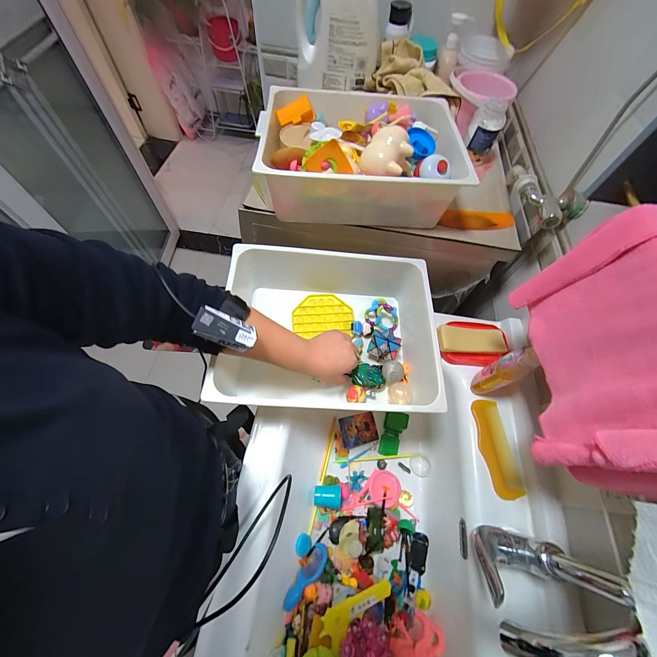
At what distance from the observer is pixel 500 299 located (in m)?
0.692

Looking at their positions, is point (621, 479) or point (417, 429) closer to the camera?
point (621, 479)

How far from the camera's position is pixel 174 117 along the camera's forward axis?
2158 mm

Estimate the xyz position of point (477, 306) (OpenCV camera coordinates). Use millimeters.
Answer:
(402, -61, 763)

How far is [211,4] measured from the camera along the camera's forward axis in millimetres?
1702

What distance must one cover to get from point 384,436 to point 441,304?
1.135 feet

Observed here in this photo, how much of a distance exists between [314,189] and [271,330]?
25.1 cm

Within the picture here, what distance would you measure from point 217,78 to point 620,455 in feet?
9.046

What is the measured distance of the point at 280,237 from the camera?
0.620 meters

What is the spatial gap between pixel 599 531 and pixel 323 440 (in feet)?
1.433

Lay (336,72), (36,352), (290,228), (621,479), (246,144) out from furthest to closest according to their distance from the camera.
(246,144) → (336,72) → (290,228) → (621,479) → (36,352)

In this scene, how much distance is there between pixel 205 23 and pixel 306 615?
2798mm

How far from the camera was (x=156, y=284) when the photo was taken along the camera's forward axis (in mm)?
297

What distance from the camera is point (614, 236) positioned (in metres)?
0.300

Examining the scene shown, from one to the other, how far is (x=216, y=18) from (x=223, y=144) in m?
0.694

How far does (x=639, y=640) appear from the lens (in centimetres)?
20.0

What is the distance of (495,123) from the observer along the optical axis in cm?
59.3

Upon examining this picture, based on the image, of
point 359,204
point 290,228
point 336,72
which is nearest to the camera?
point 359,204

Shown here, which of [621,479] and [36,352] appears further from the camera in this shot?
[621,479]

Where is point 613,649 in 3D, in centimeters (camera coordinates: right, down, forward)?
(20.5, 23.0, 20.2)

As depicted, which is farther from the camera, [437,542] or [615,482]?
[437,542]

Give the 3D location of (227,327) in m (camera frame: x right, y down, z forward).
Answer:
(-0.114, -0.001, 0.318)

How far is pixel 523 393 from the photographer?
0.517m
